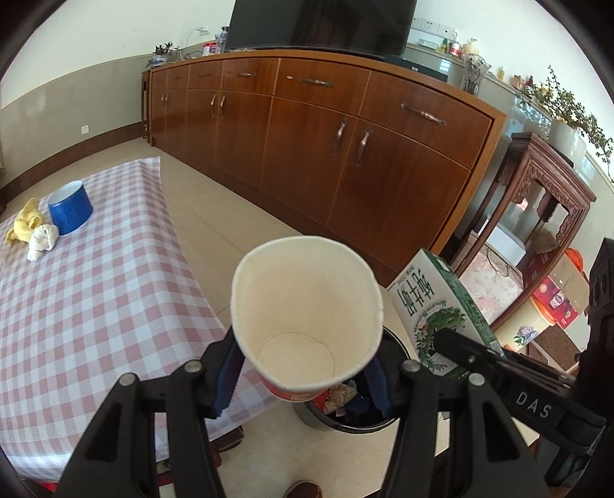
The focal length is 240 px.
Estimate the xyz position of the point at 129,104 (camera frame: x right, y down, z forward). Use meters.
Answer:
(-1.760, -1.621, 1.528)

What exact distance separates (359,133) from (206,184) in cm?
94.7

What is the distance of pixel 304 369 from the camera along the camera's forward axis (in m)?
0.12

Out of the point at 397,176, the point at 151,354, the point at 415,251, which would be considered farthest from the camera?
the point at 415,251

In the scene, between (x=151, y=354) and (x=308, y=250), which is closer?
(x=308, y=250)

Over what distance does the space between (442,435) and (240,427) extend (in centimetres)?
56.6

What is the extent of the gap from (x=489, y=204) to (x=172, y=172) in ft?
5.83

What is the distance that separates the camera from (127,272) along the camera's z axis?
0.20 meters

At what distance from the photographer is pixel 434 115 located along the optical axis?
47.8 cm

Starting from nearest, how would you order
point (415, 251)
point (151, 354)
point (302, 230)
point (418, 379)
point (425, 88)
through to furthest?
point (418, 379) → point (151, 354) → point (425, 88) → point (415, 251) → point (302, 230)

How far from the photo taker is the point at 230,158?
3.564ft

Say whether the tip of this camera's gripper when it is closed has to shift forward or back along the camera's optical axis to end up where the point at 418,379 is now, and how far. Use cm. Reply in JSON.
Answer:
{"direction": "back", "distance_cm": 6.3}

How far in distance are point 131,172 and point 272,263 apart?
0.43 meters

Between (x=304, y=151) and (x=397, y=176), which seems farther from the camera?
(x=304, y=151)

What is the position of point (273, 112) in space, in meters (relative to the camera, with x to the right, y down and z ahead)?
(-0.107, -0.595, 0.799)

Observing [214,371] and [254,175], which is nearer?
[214,371]

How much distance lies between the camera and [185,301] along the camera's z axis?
0.673ft

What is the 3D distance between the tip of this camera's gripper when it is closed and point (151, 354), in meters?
0.12

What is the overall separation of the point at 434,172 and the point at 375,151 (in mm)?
198

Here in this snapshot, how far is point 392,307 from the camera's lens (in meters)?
0.82

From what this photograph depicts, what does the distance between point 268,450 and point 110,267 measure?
52.5 cm

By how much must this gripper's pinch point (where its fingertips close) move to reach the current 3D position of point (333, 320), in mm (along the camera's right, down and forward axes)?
(17, -5, -15)

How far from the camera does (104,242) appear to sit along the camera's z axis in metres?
0.22

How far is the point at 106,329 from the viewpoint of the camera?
149 mm

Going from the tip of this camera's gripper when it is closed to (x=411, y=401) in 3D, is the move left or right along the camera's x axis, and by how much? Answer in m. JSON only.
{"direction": "right", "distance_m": 0.036}

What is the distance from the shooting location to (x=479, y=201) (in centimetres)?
79.3

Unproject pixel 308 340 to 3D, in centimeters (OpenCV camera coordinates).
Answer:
(0.5, 4.7, 13.4)
